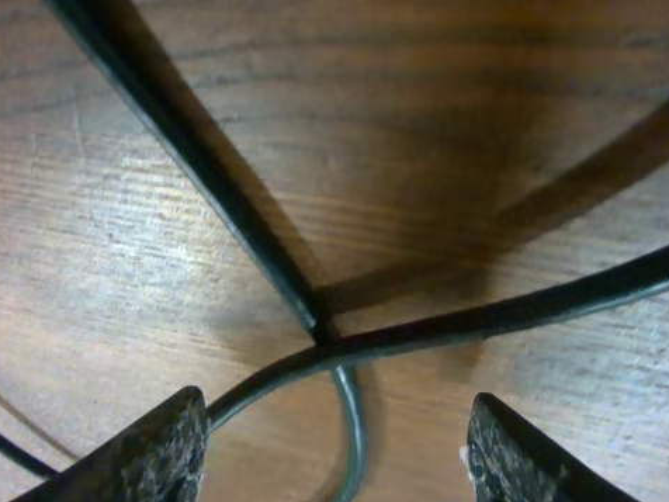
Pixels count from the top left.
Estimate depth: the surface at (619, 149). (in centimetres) 6.4 centimetres
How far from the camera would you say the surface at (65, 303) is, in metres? 0.130 metres
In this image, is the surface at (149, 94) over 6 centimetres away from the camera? yes
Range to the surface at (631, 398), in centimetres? 8.9 centimetres
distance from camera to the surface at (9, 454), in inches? 8.1 inches
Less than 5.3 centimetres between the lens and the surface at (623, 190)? no
